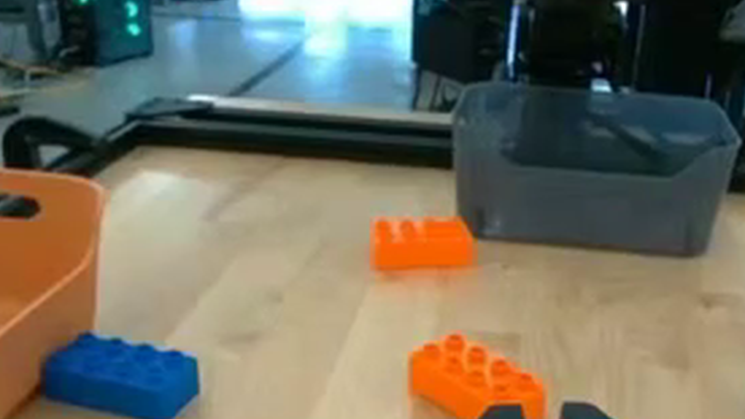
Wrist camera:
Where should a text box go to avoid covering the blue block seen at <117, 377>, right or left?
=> Right
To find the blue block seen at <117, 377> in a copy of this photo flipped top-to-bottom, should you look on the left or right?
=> Left
